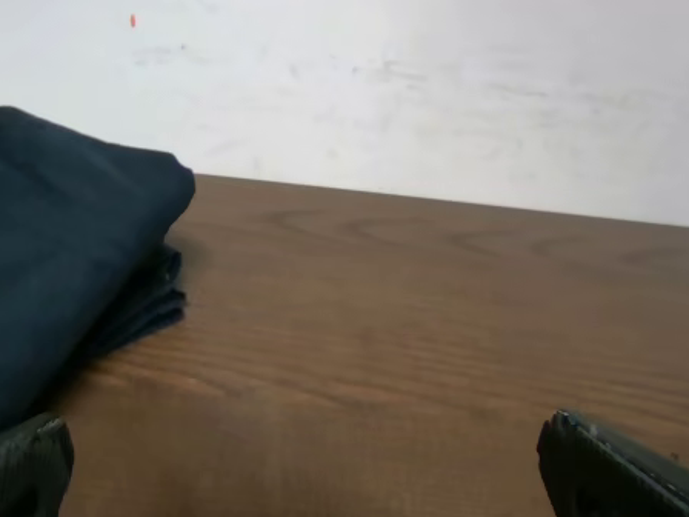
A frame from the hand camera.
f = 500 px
Input: How far is the surface at (285, 217) from where the picture was taken (metres)?
Output: Somewhere near 0.539 m.
Input: How far is the surface at (276, 403) from where the picture was taken (metres)?
Output: Somewhere near 0.315 m.
Input: How far is the surface at (500, 53) from where the picture was taken (metres)?
Output: Somewhere near 0.550 m.
Input: How far is the surface at (417, 385) from where the picture was taken (metres)?
Output: Somewhere near 0.349 m.
Input: How far is the surface at (240, 153) from where the picture was taken (metres)?
Output: Somewhere near 0.595 m.
Input: How far is the surface at (512, 97) from where the picture was taken (metres)?
Output: Somewhere near 0.575 m.
Input: What is the depth value of the surface at (326, 245) (metres)?
Output: Looks like 0.498 m.
